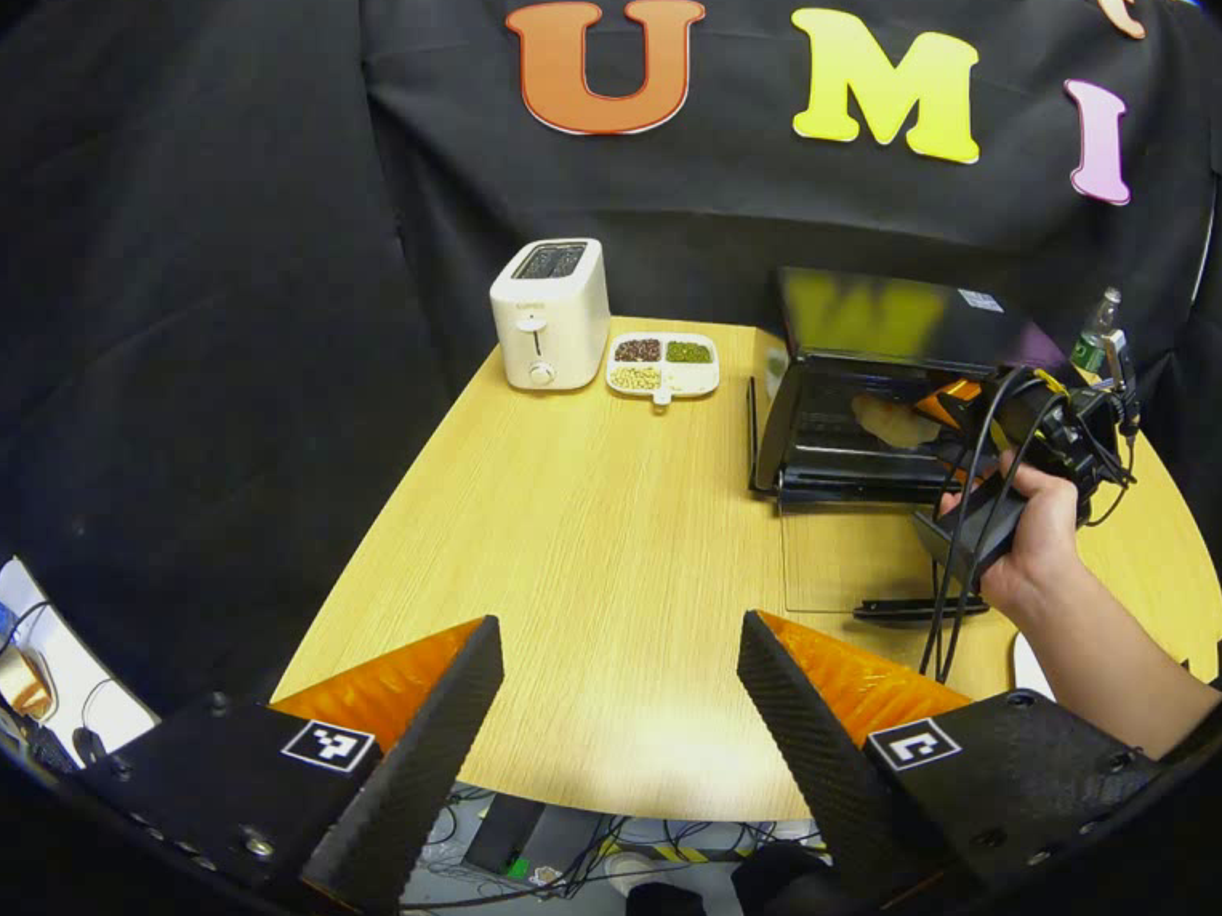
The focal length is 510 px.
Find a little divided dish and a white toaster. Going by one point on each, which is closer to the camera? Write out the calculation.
Little divided dish: pixel (660, 364), depth ≈ 67.1 cm
White toaster: pixel (546, 292), depth ≈ 55.3 cm
Comparison: 55.3 < 67.1
Closer: white toaster
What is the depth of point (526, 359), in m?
0.601
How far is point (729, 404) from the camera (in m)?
0.620
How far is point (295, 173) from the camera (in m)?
0.502
